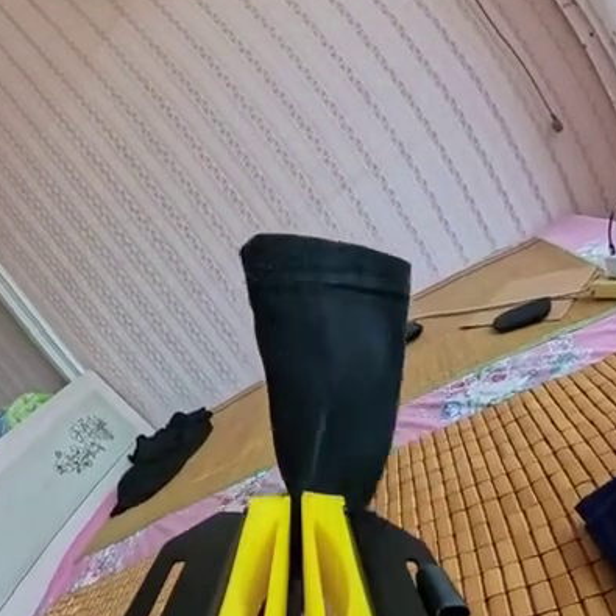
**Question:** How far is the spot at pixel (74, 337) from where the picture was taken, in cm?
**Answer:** 210.8 cm

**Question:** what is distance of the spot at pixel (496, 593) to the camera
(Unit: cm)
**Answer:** 39.9 cm

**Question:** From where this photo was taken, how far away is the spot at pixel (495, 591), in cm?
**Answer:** 40.2 cm

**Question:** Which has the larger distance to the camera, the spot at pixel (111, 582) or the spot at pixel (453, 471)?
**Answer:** the spot at pixel (111, 582)

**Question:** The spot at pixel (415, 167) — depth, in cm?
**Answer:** 176.1 cm

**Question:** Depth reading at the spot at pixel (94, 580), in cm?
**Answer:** 105.3 cm

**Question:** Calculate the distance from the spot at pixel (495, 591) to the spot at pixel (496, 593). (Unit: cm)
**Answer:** 0.3 cm

